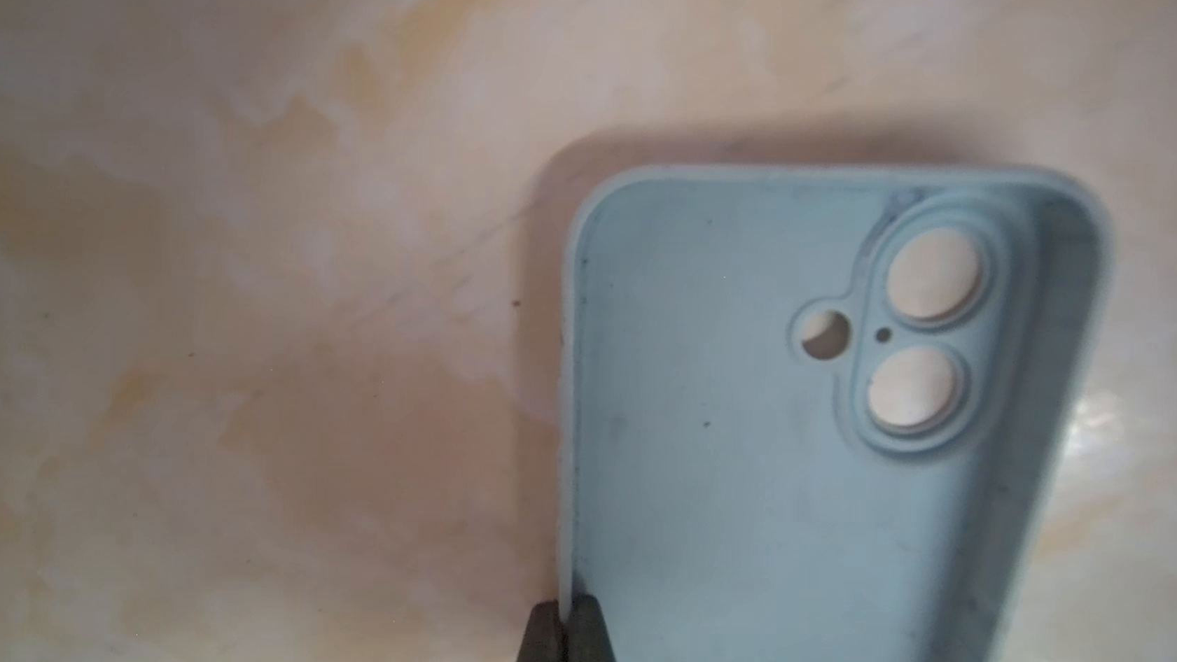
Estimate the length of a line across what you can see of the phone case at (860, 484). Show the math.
Physical size ~ 8.3 cm
Edges: (562, 478), (1045, 489)
Size in pixels = sqrt((1045 - 562)**2 + (489 - 478)**2) = 483 px
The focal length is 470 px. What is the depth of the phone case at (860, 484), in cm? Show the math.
Depth = focal length * physical size / size in pixels = 470 * 8.3 / 483 = 8.1 cm
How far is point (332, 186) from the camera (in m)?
0.086
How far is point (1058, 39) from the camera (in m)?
0.067
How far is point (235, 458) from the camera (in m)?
0.103
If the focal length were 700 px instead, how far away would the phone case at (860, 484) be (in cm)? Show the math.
Depth = focal length * physical size / size in pixels = 700 * 8.3 / 483 = 12.0 cm
